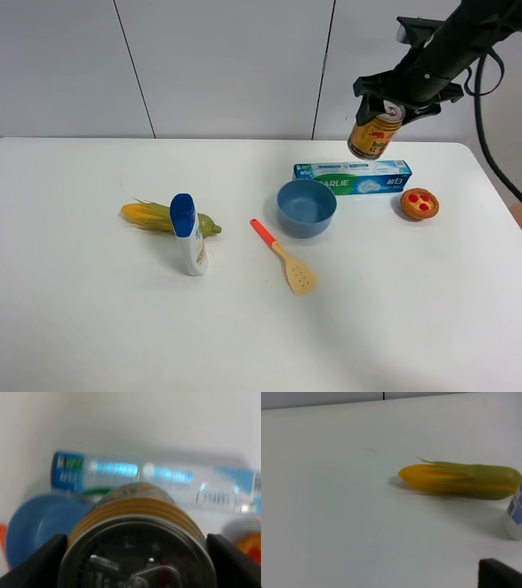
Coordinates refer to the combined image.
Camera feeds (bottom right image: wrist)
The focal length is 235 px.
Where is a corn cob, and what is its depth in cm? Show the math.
Location: (459, 479)
Edge pixels: (458, 496), (461, 463)
Size in the image = √((461 - 458)² + (496 - 463)²) = 33 px
Real size ≈ 5.2 cm
Distance = focal length · real size / size in the image = 235 · 5.2 / 33 = 37.0 cm
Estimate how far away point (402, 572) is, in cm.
29.9
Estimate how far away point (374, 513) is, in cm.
35.9
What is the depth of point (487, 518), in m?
0.352
